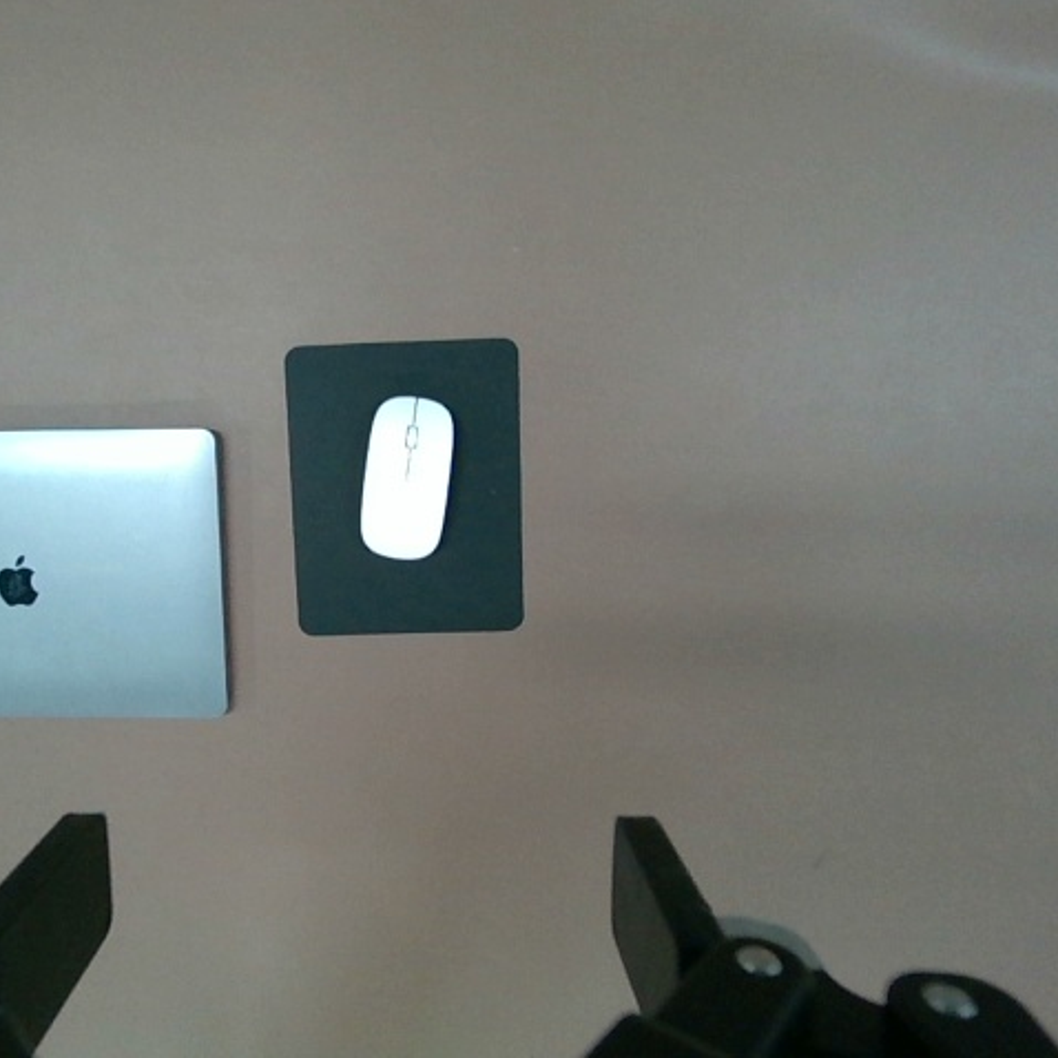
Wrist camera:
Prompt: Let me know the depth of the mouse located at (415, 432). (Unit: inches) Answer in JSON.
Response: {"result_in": 23.2}

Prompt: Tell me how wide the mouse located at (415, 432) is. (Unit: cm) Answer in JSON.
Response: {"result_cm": 6.0}

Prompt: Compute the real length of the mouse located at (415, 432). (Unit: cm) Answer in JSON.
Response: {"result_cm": 11.4}

